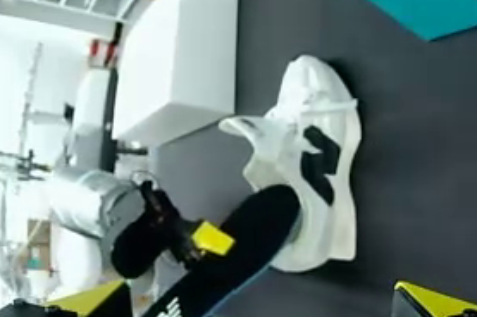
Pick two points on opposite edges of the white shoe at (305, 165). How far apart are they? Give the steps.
Physical span ≈ 14.4 cm
Opposite edges: (251, 186), (357, 146)
Span in pixels = sqrt((357 - 251)^2 + (186 - 146)^2) = 113 px
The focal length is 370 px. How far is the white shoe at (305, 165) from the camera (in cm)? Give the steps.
Depth = focal length * physical span / span in pixels = 370 * 14.4 / 113 = 47.2 cm
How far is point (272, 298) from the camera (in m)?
0.557
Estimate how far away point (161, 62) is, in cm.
67.7
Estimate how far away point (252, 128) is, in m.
0.400
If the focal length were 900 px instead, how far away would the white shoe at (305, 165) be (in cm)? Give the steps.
Depth = focal length * physical span / span in pixels = 900 * 14.4 / 113 = 114.7 cm
